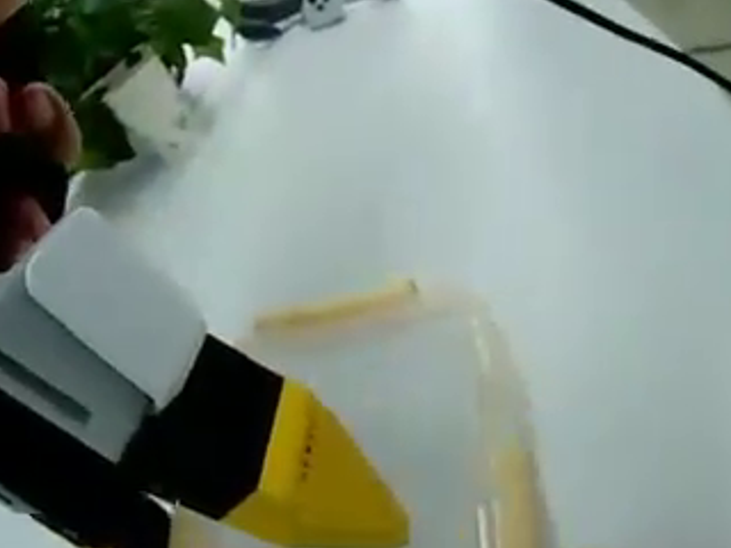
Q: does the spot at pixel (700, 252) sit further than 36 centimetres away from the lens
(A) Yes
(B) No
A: B
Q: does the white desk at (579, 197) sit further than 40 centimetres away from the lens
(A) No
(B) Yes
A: A
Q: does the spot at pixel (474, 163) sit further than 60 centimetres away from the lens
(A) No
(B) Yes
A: A
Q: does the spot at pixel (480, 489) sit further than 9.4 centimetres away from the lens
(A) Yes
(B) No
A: A
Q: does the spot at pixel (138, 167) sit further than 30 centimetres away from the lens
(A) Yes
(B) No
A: A
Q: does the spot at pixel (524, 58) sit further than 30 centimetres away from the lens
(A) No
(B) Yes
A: B
